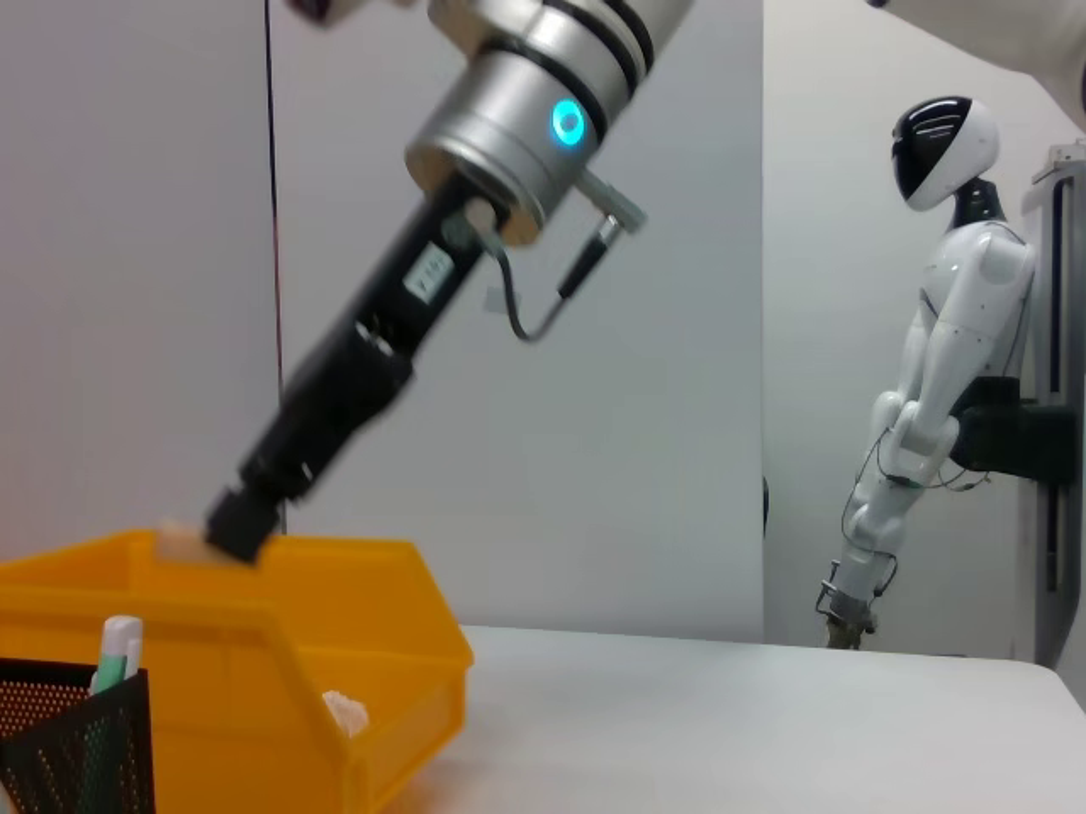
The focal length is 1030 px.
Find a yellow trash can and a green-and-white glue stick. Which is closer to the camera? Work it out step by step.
Yellow trash can: at (257, 663), depth ≈ 43.9 cm
Green-and-white glue stick: at (114, 653), depth ≈ 37.5 cm
Comparison: 37.5 < 43.9
Answer: green-and-white glue stick
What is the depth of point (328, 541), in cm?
57.5
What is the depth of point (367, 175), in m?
0.863
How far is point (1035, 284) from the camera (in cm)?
187.4
